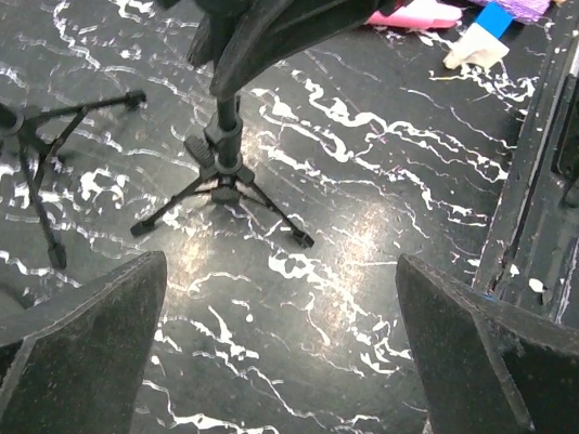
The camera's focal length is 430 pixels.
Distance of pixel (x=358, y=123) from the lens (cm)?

44.9 cm from the camera.

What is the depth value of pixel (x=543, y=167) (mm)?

Looks like 480 mm.

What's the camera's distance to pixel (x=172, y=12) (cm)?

Maybe 43.8 cm.

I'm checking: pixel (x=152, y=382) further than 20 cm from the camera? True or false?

True.

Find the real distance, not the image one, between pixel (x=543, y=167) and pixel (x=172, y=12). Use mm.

Roughly 442 mm in a straight line.

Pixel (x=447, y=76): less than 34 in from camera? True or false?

True.

